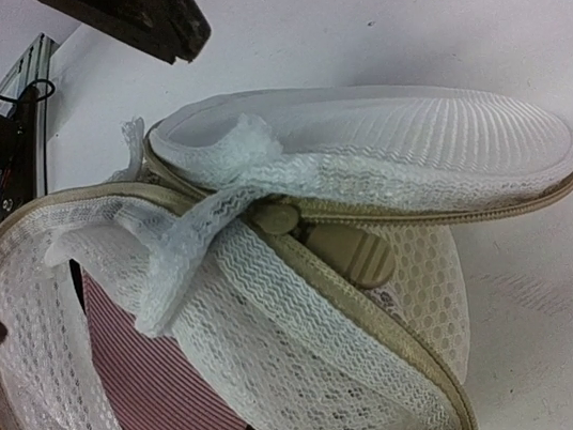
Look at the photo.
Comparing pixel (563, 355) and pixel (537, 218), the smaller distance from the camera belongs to pixel (563, 355).
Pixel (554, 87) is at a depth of 0.162 metres.
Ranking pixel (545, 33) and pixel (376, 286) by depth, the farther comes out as pixel (545, 33).
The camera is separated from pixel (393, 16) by 0.216 metres.
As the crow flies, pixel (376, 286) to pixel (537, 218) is 0.139 metres.
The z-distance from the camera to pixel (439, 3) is 0.205 metres.
